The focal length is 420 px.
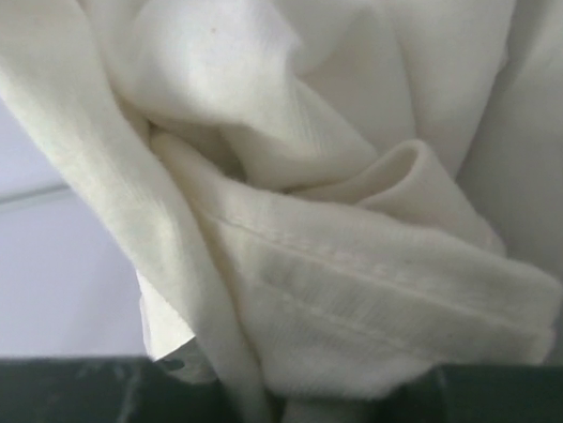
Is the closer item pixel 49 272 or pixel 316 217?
pixel 316 217

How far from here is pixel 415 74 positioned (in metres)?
0.090

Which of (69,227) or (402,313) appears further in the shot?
(69,227)

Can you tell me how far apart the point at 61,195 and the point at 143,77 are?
35.02 inches

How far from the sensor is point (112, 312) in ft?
2.815

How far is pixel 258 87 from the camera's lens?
69mm

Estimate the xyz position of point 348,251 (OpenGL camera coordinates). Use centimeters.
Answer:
(1.1, -0.6, -6.6)

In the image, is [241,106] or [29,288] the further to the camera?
[29,288]

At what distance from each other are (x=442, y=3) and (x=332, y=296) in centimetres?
6.7

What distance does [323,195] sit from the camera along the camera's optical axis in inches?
3.06

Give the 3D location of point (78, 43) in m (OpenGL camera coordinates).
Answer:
(-0.036, 0.030, -0.077)

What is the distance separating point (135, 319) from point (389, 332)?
0.889 m

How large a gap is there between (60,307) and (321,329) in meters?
0.903

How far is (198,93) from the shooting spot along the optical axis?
7.4cm

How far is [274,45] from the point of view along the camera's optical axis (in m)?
0.069

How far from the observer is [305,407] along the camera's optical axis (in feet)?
0.209

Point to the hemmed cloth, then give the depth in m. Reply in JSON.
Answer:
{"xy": [324, 185], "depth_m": 0.078}

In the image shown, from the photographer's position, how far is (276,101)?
0.069m
